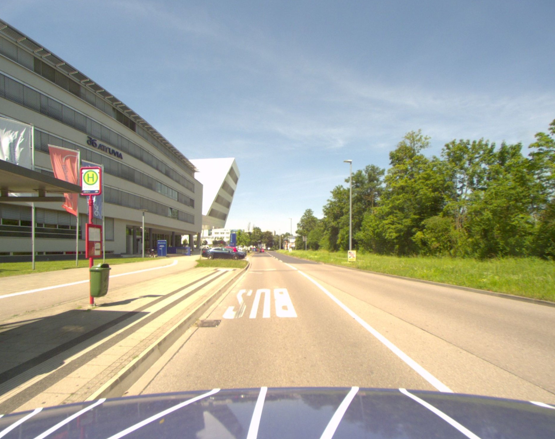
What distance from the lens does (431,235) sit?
2994 centimetres

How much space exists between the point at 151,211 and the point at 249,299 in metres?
34.2

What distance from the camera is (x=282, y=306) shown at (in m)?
7.53

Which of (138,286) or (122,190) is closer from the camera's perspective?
(138,286)

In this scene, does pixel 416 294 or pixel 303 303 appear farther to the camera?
pixel 416 294

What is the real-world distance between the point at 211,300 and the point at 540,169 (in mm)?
26793

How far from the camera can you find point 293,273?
16122 mm

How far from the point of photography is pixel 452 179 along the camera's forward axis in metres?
29.6

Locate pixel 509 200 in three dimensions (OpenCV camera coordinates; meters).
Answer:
(17.35, -1.28, 21.46)

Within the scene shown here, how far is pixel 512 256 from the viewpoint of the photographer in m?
21.3

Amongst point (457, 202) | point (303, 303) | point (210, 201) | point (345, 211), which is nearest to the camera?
point (303, 303)

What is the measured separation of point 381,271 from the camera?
52.6ft

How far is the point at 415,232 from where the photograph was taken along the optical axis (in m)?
33.4

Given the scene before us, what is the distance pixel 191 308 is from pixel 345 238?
5526 centimetres

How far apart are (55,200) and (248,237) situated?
68823mm

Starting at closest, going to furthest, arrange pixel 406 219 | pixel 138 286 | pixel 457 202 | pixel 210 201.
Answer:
pixel 138 286, pixel 457 202, pixel 406 219, pixel 210 201

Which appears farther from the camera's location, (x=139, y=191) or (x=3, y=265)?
(x=139, y=191)

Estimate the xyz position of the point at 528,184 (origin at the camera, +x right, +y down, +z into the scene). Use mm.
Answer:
(18036, -2353, 20843)

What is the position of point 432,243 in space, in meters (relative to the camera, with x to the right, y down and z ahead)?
(16.40, 2.62, 29.51)

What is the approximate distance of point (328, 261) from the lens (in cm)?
2661

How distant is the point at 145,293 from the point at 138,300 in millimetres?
1161

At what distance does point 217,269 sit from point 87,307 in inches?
458

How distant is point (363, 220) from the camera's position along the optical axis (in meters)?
53.9
